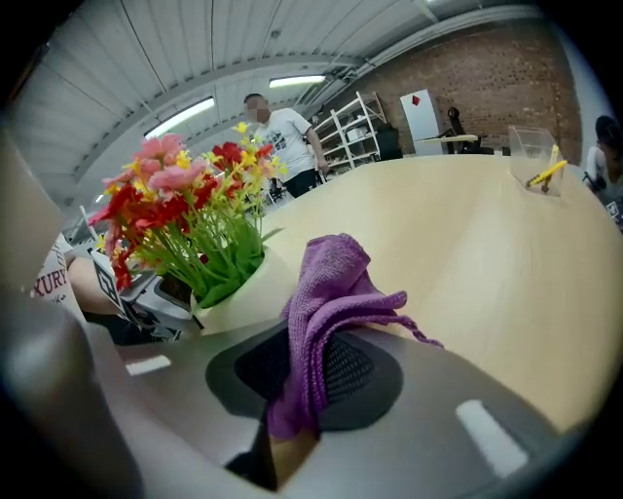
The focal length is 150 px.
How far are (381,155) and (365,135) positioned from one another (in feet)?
2.228

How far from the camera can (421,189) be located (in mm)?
280

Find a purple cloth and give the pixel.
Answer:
(336,284)

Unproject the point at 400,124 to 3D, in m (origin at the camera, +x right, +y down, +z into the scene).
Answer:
(2.076, -2.735, 2.422)

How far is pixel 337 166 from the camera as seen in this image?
14.923ft

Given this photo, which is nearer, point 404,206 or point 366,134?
point 404,206

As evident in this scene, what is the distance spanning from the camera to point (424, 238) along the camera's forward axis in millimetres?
169

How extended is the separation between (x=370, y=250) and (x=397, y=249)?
0.038 metres

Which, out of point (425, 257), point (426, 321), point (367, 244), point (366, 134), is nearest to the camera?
point (426, 321)

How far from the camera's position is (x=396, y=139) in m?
2.232

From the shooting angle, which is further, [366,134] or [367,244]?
[366,134]

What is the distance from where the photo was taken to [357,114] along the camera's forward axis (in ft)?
9.784

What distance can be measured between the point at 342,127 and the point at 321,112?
0.890 metres

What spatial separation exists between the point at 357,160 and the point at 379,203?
4.346 meters

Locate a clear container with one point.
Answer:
(533,162)

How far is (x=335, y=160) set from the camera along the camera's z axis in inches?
173.00

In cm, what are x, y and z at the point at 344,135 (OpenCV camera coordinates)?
(94.4, -287.9, 327.8)

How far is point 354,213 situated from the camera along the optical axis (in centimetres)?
32.3

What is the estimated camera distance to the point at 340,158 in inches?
165.40
